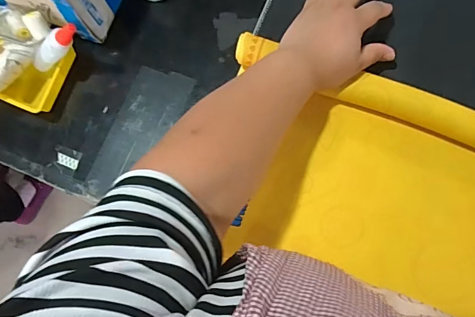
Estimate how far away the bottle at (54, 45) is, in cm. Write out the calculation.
Edge pixels: (72, 25), (37, 70)
Physical size ≈ 7.7 cm
Size in pixels = √((72 − 37)² + (70 − 25)²) = 57 px
Focal length ≈ 380 px
Depth = focal length × physical size / size in pixels = 380 × 7.7 / 57 = 51.3 cm
